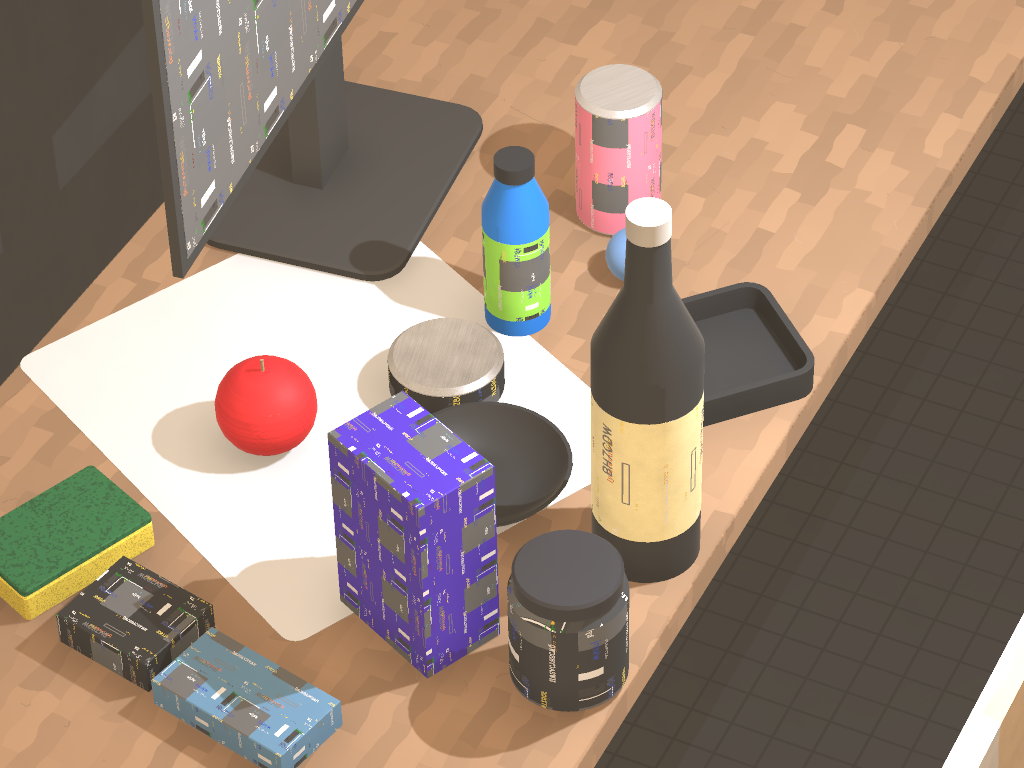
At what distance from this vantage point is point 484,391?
247.4cm

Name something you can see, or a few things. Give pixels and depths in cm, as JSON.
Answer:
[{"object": "bottle", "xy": [516, 246], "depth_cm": 249.5}, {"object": "sponge", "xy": [68, 540], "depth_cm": 236.3}]

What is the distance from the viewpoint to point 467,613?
7.514 feet

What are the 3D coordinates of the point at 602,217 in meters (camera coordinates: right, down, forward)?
(0.069, -0.128, 2.624)

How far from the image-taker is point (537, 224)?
8.166 feet

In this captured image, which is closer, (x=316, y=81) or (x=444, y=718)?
(x=444, y=718)

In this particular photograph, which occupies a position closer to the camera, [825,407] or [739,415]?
[739,415]

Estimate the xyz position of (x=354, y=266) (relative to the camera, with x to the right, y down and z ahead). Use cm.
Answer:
(-12.0, -8.9, 260.3)

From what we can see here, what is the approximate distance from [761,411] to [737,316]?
102 millimetres

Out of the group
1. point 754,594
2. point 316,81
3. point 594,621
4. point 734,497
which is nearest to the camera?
point 594,621

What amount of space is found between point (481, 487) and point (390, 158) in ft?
1.768

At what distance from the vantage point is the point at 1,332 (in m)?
2.989

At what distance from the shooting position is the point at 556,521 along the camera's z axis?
2410mm

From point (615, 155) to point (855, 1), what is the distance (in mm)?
377

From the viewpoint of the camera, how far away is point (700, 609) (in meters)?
3.595

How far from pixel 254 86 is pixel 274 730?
0.490m

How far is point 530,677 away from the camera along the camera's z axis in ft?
7.415

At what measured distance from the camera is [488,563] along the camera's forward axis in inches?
89.59
